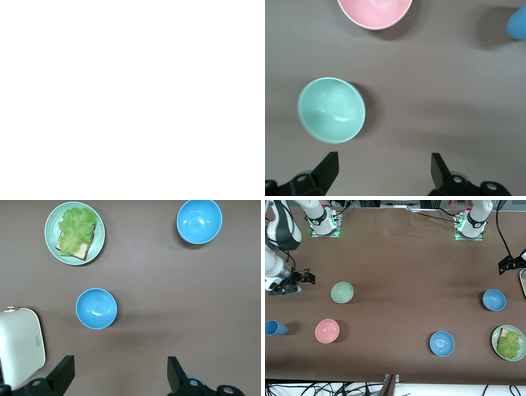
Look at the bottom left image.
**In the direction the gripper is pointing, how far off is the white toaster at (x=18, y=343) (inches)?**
Around 11.4 in

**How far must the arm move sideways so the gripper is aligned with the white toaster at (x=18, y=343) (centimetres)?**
Left by 32.4 cm

